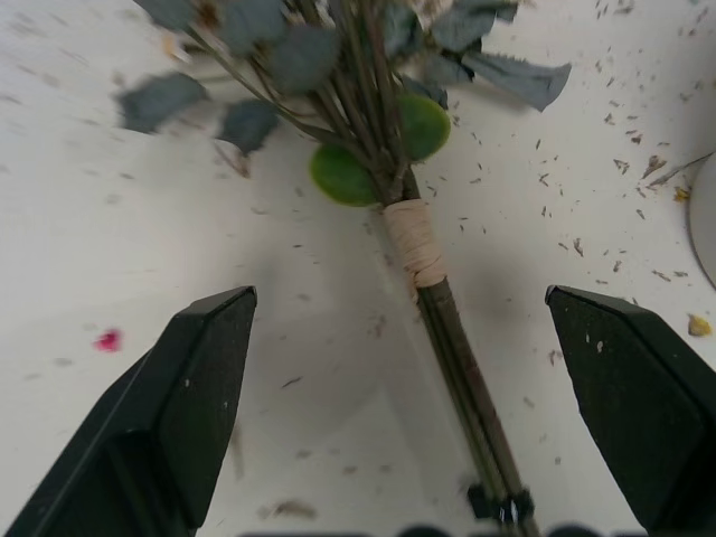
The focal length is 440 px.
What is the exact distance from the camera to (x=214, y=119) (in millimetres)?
150

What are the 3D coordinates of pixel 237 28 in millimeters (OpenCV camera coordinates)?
(-33, -68, 121)

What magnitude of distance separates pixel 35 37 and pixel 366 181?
13.4 centimetres

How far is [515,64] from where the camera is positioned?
146 millimetres

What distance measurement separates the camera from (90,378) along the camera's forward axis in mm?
126

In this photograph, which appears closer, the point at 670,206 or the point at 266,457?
the point at 266,457

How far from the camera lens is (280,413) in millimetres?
126

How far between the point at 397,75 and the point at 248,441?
0.410 ft

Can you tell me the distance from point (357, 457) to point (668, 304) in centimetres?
10.9

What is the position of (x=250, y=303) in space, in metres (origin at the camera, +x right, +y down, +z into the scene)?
(-0.026, 0.008, 0.105)

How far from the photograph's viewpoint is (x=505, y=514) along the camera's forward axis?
0.361 feet

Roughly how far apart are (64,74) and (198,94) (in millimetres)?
54

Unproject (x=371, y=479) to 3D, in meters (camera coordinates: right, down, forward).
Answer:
(0.004, 0.058, 0.122)

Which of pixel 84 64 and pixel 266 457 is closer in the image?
pixel 266 457

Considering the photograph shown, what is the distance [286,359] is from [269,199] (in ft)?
0.17

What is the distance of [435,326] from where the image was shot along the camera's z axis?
11.8 centimetres

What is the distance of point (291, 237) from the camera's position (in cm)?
14.1

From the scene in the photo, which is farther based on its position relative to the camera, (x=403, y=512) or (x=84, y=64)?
(x=84, y=64)

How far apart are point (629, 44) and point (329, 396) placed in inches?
6.74

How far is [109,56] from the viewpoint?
154 millimetres

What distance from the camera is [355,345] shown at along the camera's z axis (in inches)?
5.20
